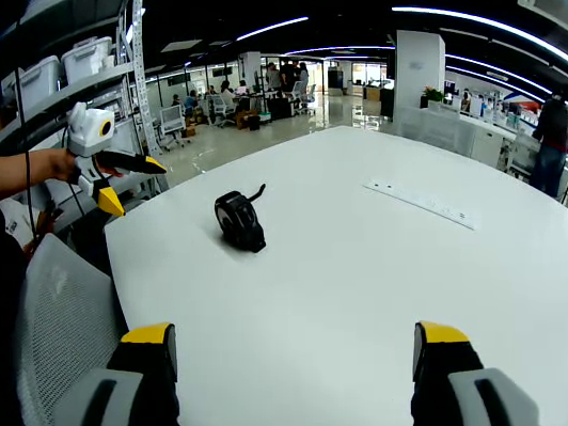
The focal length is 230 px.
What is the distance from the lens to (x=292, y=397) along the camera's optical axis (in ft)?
0.579

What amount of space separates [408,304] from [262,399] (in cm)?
22.1

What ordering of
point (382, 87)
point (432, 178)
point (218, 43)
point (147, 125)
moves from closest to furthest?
1. point (432, 178)
2. point (147, 125)
3. point (218, 43)
4. point (382, 87)

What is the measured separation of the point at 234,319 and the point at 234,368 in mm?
70

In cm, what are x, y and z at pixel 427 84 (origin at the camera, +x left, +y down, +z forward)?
(-306.1, -283.3, 358.7)

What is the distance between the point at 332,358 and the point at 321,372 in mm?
21

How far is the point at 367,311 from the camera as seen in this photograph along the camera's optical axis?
259 mm

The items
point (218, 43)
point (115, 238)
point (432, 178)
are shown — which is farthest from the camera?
point (218, 43)

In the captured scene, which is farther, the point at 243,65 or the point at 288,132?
the point at 243,65

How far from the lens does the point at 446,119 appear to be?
80.1 cm

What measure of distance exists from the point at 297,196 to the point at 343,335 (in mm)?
340

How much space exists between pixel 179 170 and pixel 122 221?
2.686m

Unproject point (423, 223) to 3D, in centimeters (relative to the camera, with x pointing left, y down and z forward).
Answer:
(-28.2, 2.0, 39.7)

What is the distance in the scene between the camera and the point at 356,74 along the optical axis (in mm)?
5186

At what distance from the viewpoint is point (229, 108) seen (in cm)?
478.1

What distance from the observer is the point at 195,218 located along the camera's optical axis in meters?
0.481

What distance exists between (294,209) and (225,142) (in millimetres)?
3645

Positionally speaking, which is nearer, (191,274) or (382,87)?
(191,274)

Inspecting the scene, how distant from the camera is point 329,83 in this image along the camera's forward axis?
528.5cm

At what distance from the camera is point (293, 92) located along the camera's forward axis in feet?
16.140

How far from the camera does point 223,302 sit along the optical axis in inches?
11.46

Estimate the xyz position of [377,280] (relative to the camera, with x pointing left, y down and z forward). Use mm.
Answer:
(-135, 98, 298)

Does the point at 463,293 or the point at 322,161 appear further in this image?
the point at 322,161
